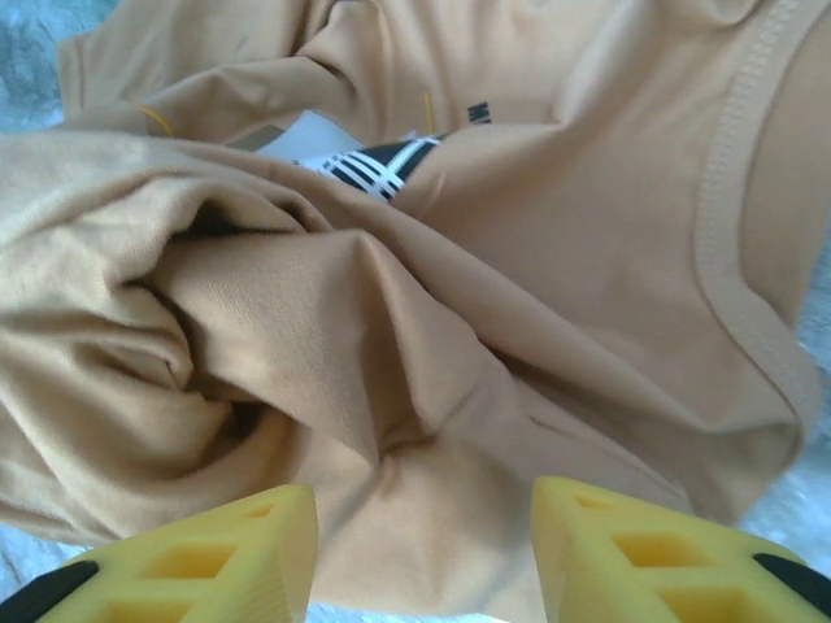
Query: Sideways distance, fingertips to the cloth at (x=564, y=297)?
(1) left: 5 cm
(2) right: 5 cm
Result: (2) right: 5 cm
Query: Estimate depth: the cloth at (x=564, y=297).
(1) 39 cm
(2) 18 cm
(3) 86 cm
(4) 187 cm
Result: (2) 18 cm
